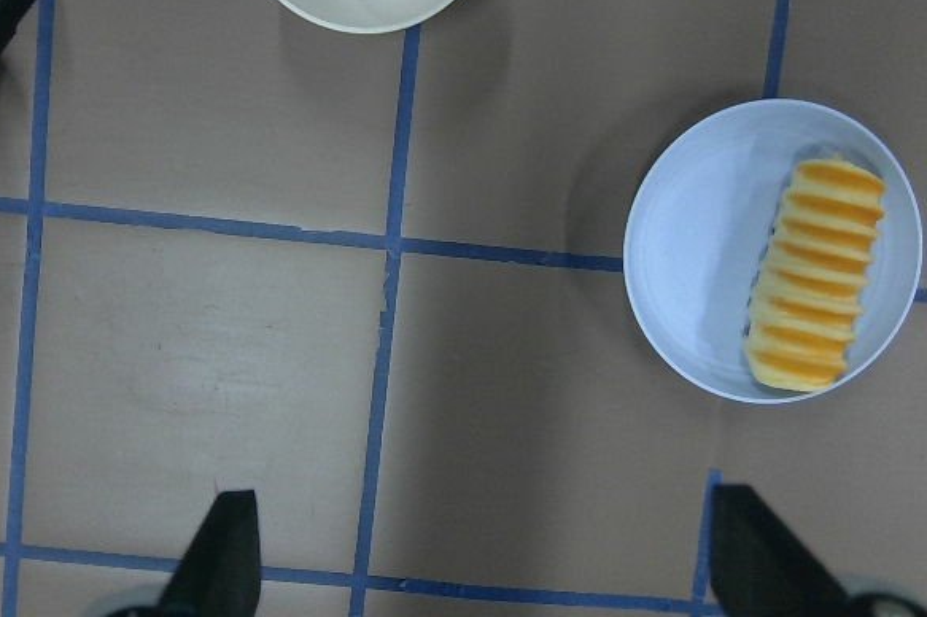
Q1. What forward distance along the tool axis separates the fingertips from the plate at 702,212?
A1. about 34.7 cm

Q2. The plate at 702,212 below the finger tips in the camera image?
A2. no

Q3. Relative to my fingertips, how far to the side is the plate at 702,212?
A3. 17.4 cm to the right

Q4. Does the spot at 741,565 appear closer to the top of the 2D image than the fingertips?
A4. no

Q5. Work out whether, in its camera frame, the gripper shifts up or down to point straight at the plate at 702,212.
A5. up

